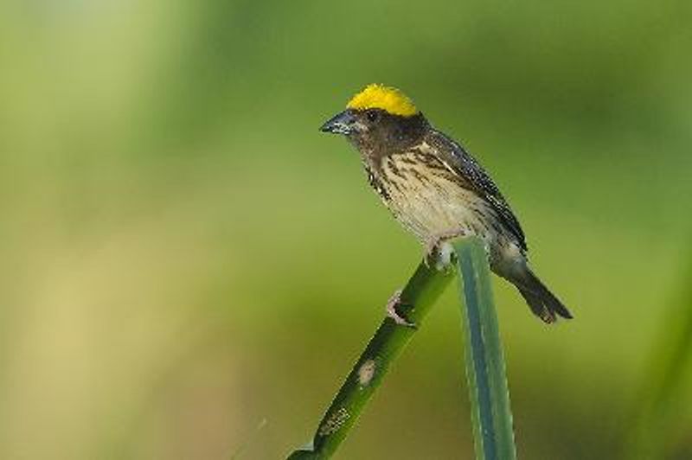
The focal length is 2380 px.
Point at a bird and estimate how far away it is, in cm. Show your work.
Position in the image: (438, 191)
Edges: (351, 99), (557, 317)
Apparent size = sqrt((557 - 351)^2 + (317 - 99)^2) = 300 px
Actual size ≈ 12.3 cm
Depth = focal length * actual size / apparent size = 2380 * 12.3 / 300 = 97.6 cm
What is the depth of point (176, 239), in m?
1.300
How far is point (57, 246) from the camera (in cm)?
131.2
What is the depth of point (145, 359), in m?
1.281
